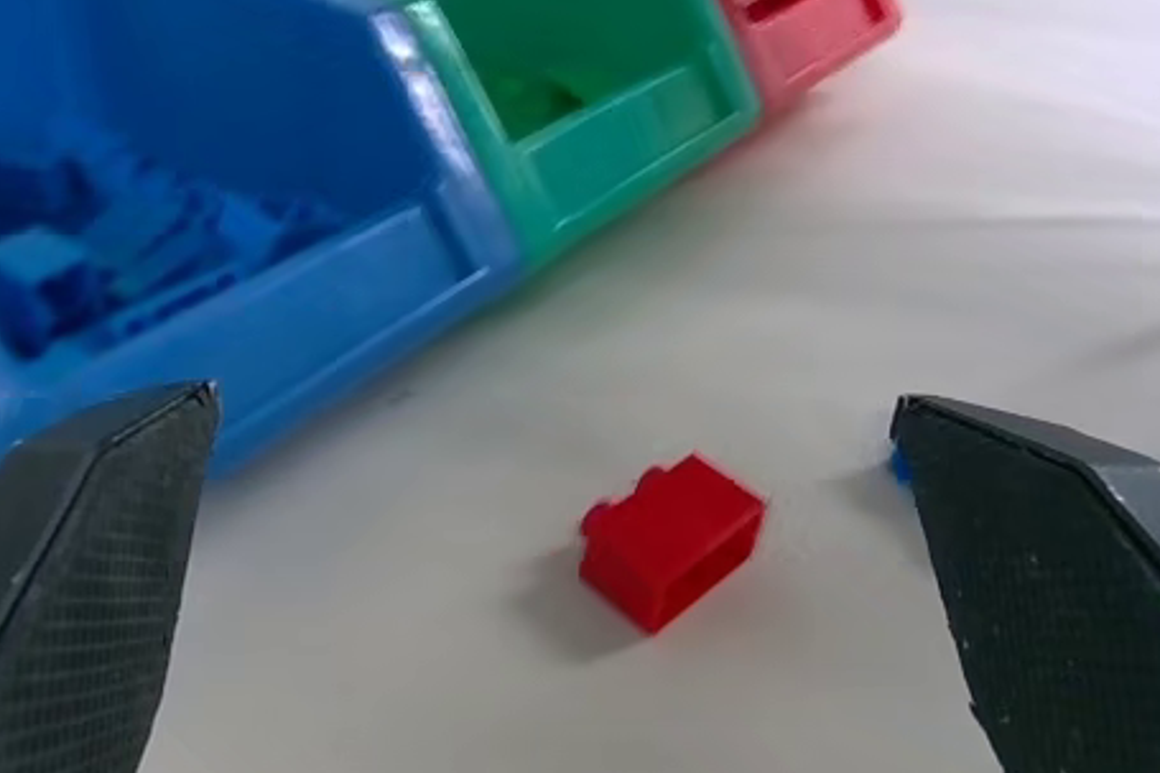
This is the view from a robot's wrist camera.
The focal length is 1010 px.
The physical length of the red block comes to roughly 0.036 m.
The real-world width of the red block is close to 0.024 m.
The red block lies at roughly 0.194 m from the camera.
